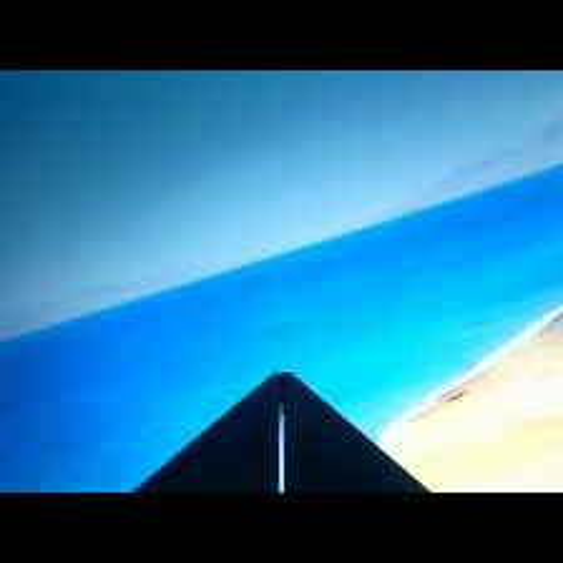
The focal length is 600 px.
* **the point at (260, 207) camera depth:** 50.9 centimetres
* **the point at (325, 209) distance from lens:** 51.2 centimetres
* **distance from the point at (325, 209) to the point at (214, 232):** 9.6 centimetres
